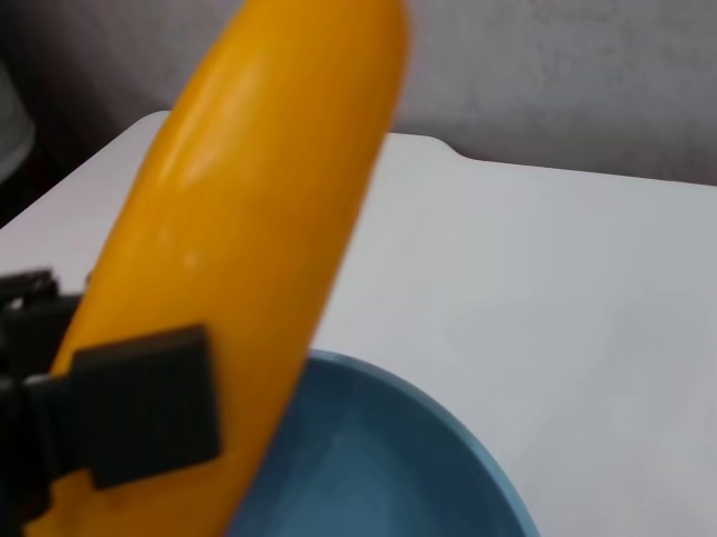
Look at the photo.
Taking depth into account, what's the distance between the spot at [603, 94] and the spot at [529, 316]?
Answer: 18.7 cm
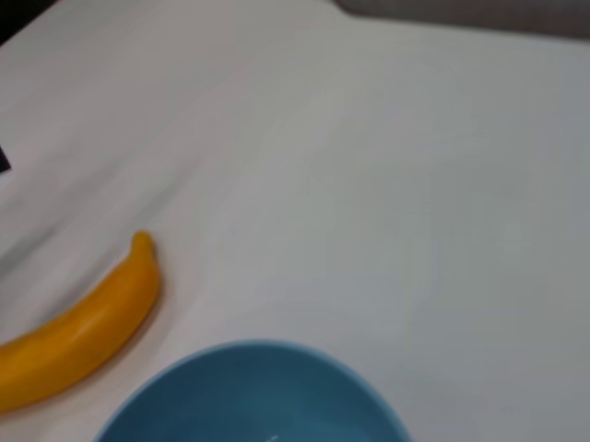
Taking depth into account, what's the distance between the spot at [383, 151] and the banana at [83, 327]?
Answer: 23.8 cm
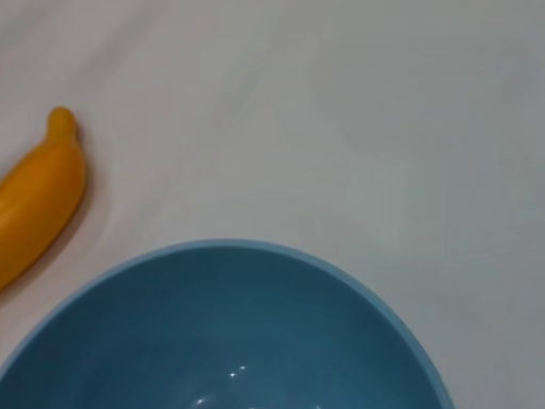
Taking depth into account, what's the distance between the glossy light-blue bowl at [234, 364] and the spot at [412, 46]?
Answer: 18.9 cm
